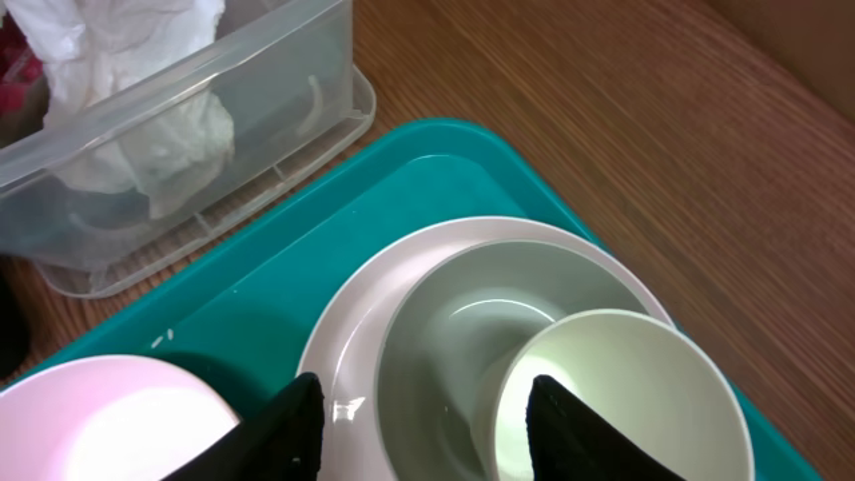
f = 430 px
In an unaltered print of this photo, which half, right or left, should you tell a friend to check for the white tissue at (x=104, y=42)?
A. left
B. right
A
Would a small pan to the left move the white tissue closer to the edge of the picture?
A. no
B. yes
A
